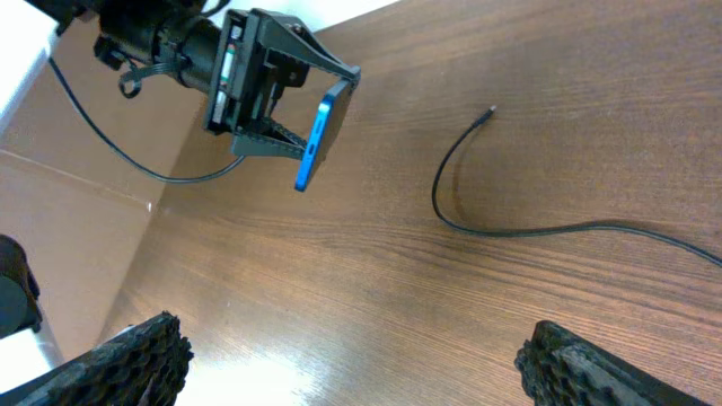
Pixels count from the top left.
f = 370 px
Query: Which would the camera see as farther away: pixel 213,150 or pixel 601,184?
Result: Pixel 213,150 is the farther one.
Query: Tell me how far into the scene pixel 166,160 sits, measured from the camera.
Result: The depth is 0.937 meters.
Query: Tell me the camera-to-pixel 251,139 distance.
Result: 0.315 meters.
